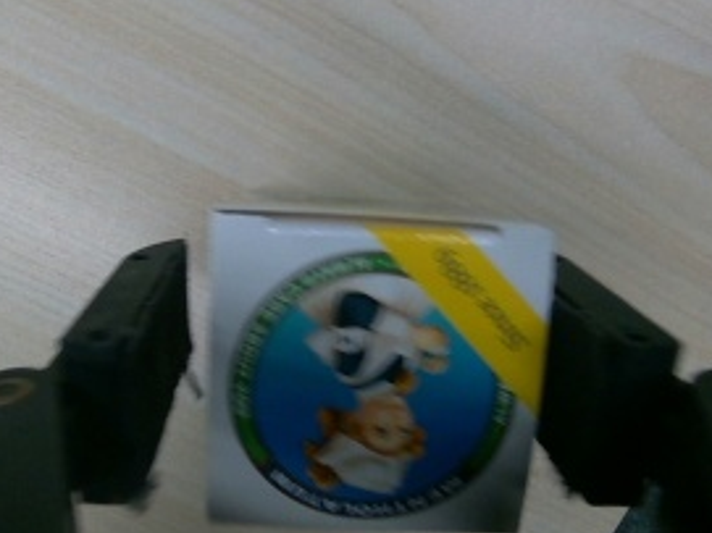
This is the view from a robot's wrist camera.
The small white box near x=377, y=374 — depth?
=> 97 millimeters
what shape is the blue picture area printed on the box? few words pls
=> round, a circle
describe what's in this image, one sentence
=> A white box with a round cartoon-animal logo and a yellow corner stripe sits between two black gripper fingers on a light wood-grain surface.
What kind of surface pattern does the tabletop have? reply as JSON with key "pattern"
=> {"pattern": "wood grain"}
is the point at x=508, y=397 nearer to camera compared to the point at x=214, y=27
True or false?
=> True
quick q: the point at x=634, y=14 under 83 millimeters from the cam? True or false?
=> False
